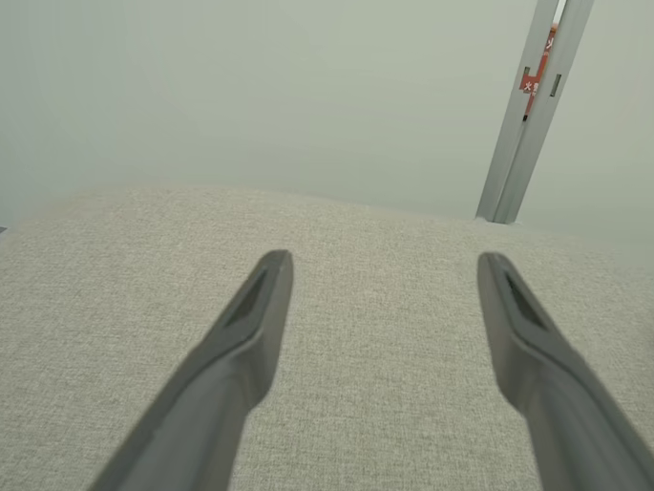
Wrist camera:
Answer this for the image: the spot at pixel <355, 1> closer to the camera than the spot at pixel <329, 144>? Yep
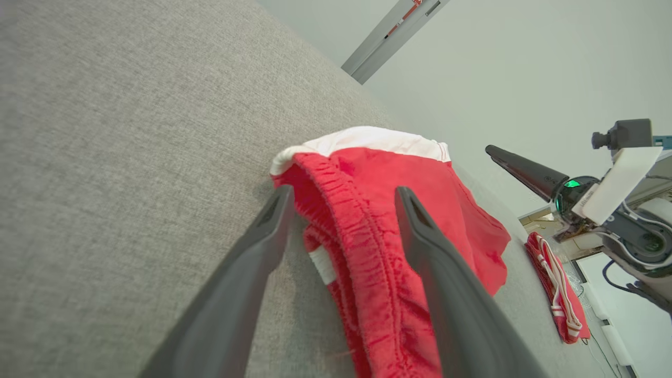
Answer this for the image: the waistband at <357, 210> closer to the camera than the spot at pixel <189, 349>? Nope
